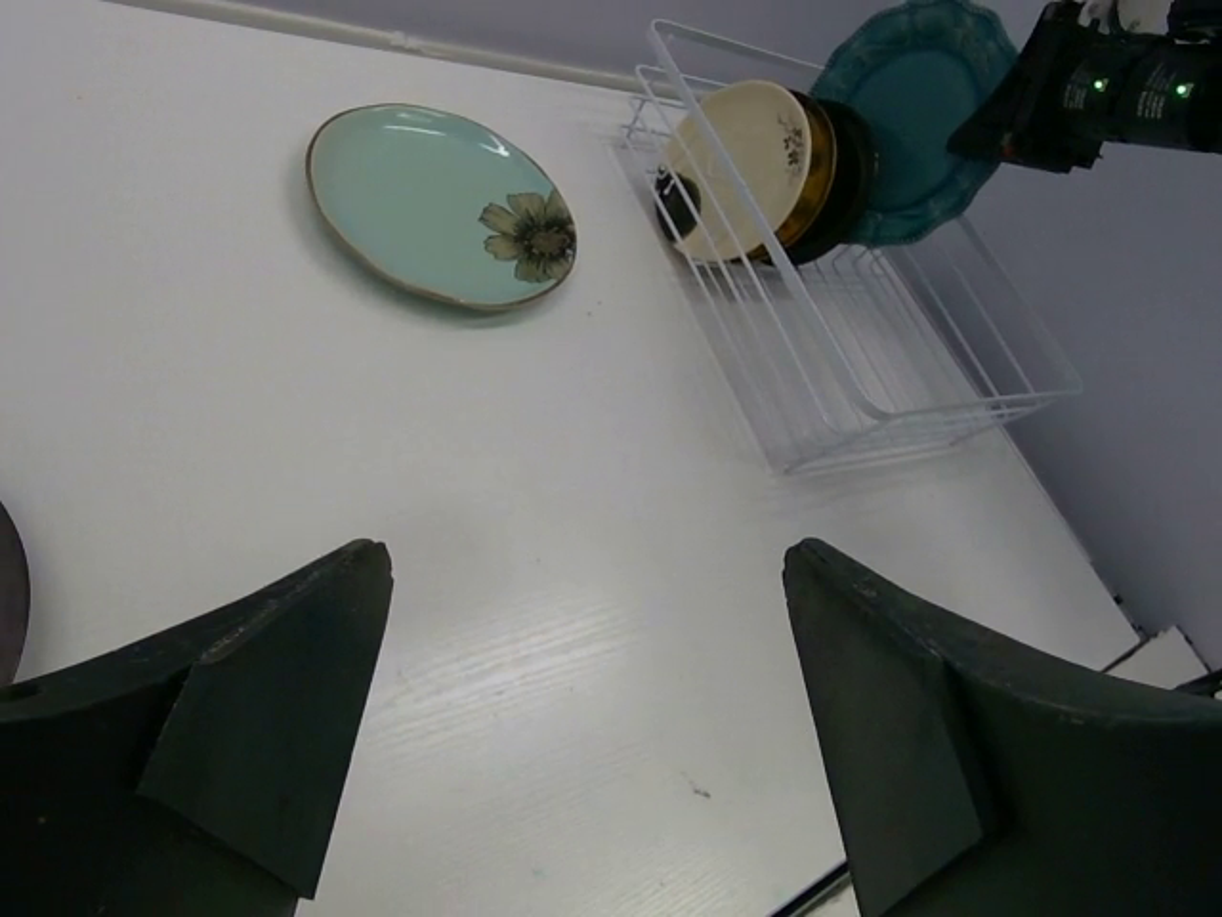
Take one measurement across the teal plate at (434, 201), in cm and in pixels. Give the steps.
Physical span ≈ 19.4 cm
Edge pixels: (308, 162), (575, 251)
Apparent span = √((575 - 308)² + (251 - 162)²) = 281 px
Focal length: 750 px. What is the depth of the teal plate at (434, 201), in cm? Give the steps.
Distance from the camera = focal length × physical span / apparent span = 750 × 19.4 / 281 = 51.8 cm
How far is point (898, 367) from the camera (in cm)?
74.4
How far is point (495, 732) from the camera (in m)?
0.38
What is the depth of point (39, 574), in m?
0.32
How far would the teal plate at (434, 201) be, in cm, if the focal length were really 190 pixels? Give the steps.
Distance from the camera = focal length × physical span / apparent span = 190 × 19.4 / 281 = 13.1 cm
